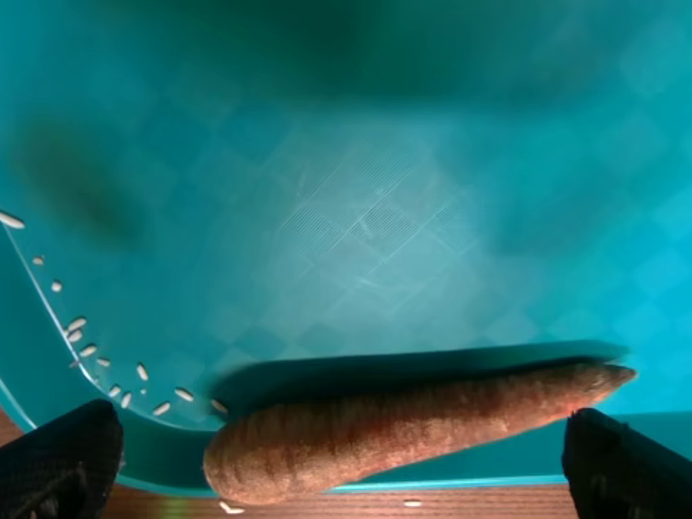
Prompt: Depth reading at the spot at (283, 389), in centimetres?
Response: 14.5

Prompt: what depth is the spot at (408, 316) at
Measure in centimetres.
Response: 12.7

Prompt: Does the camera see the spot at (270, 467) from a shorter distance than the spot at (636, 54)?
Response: No

